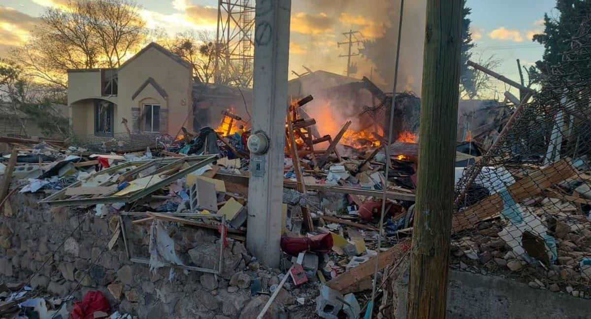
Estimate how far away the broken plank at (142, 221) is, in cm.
441.0
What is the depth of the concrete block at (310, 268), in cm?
465.6
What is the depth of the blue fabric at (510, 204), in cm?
297.9
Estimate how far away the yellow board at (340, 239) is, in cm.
560.2
